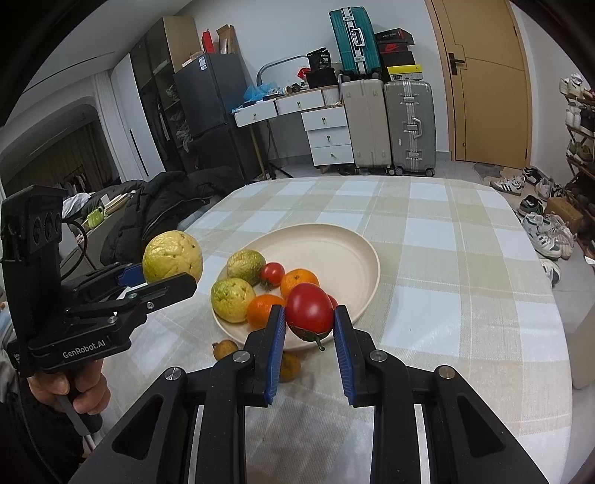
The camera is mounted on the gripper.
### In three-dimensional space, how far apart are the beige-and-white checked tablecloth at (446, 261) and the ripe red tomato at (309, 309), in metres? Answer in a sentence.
The real-world distance between the beige-and-white checked tablecloth at (446, 261) and the ripe red tomato at (309, 309) is approximately 0.225 m.

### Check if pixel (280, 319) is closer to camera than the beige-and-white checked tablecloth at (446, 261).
yes

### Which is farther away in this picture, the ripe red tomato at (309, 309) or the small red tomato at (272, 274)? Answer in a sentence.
Of the ripe red tomato at (309, 309) and the small red tomato at (272, 274), the more distant from the viewpoint is the small red tomato.

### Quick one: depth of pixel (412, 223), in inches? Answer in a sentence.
The distance between the lens and pixel (412, 223) is 13.1 in.

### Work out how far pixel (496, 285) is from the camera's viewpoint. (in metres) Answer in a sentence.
From the lens, pixel (496, 285) is about 0.201 m away.

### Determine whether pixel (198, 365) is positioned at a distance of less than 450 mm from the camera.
yes

